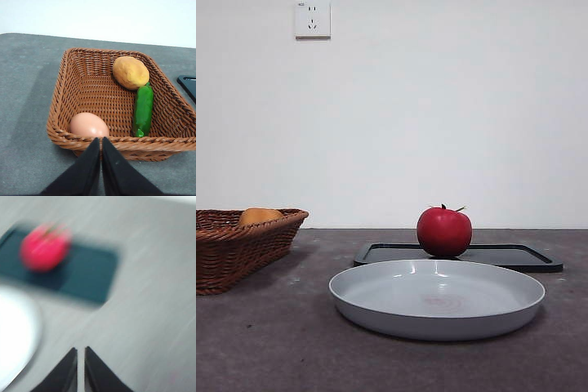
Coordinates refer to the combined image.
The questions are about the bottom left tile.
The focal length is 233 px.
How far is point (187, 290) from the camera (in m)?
0.459
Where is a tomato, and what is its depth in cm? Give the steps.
Pixel: (44, 250)
Edge pixels: (29, 232), (59, 262)
Span in pixels = sqrt((59 - 29)^2 + (262 - 232)^2) = 42 px
Physical span: about 7.7 cm
Depth = focal length * physical span / span in pixels = 233 * 7.7 / 42 = 42.7 cm
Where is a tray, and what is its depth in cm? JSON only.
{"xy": [86, 273], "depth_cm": 47.1}
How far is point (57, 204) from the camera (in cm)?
63.7
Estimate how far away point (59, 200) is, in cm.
64.8
